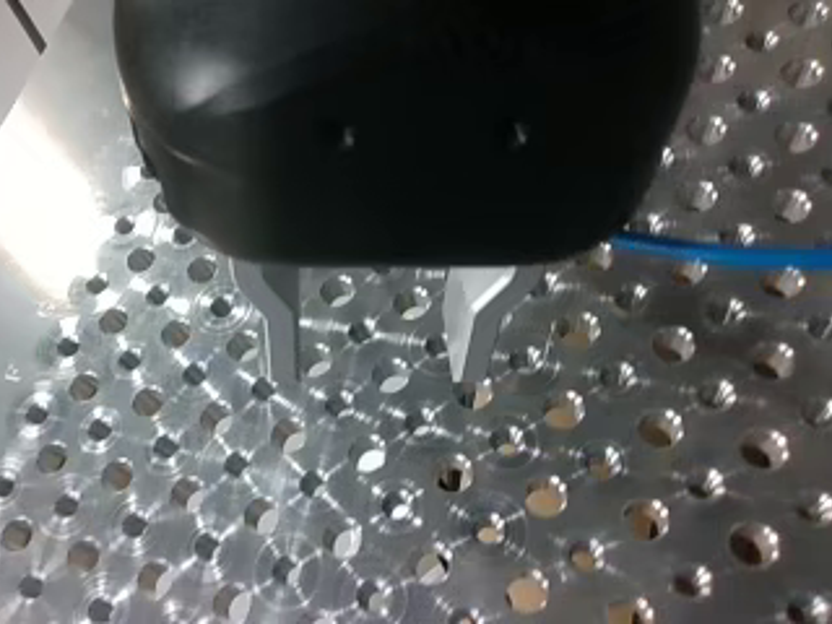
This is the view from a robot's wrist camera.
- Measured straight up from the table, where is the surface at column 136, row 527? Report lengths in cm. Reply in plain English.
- Its height is 0.0 cm.
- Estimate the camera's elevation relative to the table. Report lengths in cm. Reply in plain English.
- It's 17.5 cm up.
